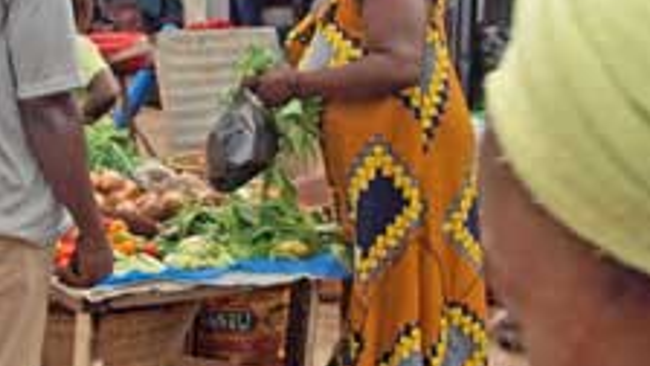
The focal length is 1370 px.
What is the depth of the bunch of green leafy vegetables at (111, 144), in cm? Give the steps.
Endpoints: (89, 158), (143, 158)
True span: about 19.8 cm
Span in the image = 143 - 89 = 54 px
Distance = focal length * true span / span in the image = 1370 * 19.8 / 54 = 502.3 cm
